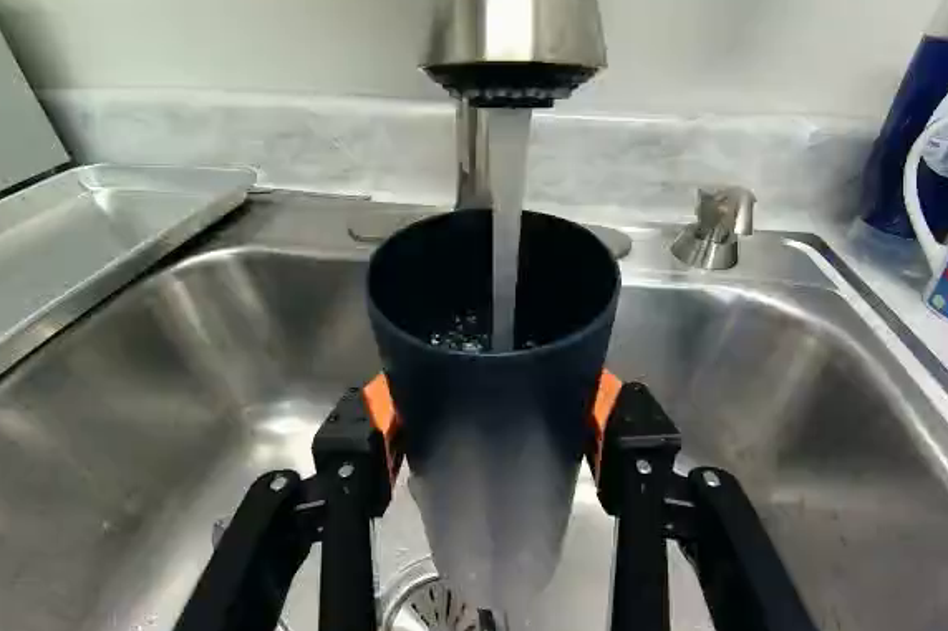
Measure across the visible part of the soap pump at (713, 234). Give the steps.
Real span ≈ 6.9 cm
Edges: (698, 267), (737, 185)
Span in pixels = √((737 − 698)² + (267 − 185)²) = 91 px
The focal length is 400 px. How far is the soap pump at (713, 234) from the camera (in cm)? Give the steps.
Depth = focal length × real span / span in pixels = 400 × 6.9 / 91 = 30.3 cm
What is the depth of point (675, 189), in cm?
39.4
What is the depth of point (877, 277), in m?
0.32
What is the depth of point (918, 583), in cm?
19.5
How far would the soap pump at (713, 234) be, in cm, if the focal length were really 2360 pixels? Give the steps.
Depth = focal length × real span / span in pixels = 2360 × 6.9 / 91 = 178.9 cm
